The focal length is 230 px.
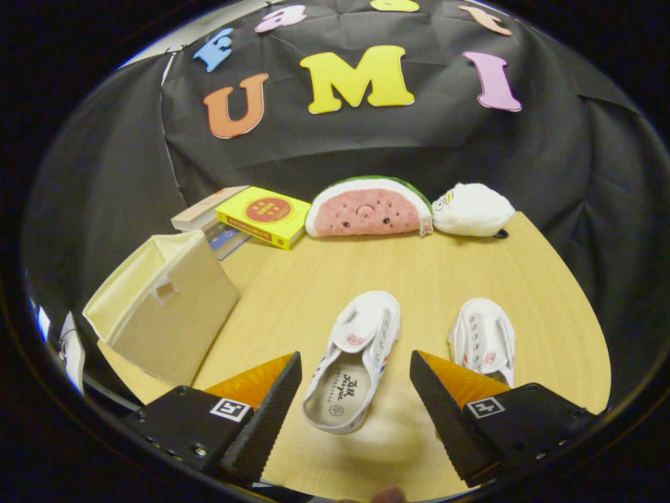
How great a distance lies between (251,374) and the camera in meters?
0.104

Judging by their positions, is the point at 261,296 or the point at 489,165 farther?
the point at 489,165

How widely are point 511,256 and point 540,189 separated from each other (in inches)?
19.30

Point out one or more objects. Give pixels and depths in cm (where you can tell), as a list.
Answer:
- wooden table (417, 272): 39.4 cm
- beige fabric storage box (162, 318)
- watermelon-slice plush (367, 208): 46.7 cm
- yellow book (265, 215): 56.8 cm
- white plush (472, 208): 39.8 cm

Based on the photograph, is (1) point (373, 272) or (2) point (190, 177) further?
(2) point (190, 177)

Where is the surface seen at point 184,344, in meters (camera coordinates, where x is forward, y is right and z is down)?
(0.257, -0.238, 0.158)

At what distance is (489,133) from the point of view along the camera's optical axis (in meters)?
0.487

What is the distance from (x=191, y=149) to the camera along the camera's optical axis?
74.7 centimetres

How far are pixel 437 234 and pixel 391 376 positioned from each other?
39.1cm

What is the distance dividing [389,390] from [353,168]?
689 millimetres

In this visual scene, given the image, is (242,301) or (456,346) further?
(242,301)

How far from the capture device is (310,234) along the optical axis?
1.801ft

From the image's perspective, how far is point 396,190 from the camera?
17.63 inches

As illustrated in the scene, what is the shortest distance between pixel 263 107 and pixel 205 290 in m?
0.721

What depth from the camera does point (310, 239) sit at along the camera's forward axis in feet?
1.884

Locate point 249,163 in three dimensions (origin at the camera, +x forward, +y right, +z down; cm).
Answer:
(75.1, -33.5, -38.2)

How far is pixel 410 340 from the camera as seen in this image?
0.274 m

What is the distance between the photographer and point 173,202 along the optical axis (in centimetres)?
87.1
